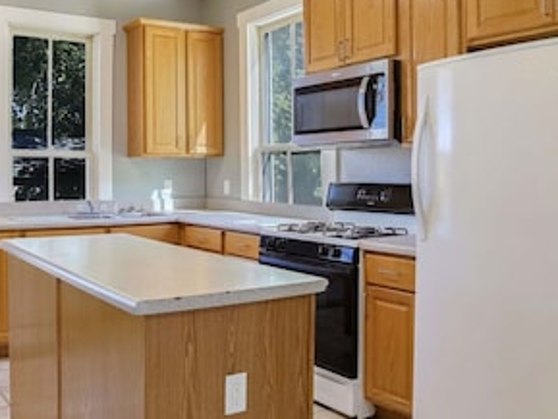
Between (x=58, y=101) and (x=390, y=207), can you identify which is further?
(x=58, y=101)

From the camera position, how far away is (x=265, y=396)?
185 cm

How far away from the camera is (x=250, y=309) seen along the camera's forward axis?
5.86 ft

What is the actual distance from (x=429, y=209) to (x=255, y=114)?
2467 millimetres

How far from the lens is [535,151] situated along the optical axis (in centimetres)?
216

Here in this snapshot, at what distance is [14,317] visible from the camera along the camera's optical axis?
2648 millimetres

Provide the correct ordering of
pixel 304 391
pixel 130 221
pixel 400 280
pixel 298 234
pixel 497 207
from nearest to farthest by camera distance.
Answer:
pixel 304 391 < pixel 497 207 < pixel 400 280 < pixel 298 234 < pixel 130 221

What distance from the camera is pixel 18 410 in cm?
269

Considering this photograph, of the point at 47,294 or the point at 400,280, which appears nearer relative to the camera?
the point at 47,294

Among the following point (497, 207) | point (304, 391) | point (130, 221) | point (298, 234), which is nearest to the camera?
point (304, 391)

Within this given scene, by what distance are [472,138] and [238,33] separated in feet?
9.51

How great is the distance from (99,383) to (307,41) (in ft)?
8.35

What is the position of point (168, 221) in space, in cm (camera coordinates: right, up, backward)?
(-81, -8, -434)

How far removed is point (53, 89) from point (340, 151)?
2.27 metres

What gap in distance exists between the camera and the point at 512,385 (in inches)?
89.0

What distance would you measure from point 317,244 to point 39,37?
278 centimetres

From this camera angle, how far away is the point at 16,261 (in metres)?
2.63

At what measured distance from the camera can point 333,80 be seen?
3.50 m

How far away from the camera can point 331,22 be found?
355 cm

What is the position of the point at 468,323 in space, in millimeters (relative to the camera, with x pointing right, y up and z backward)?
(677, -411, -2390)

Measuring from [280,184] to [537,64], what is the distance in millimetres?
2649

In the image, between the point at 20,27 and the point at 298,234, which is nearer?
the point at 298,234

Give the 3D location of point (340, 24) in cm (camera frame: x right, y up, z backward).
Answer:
(34, 106, -349)
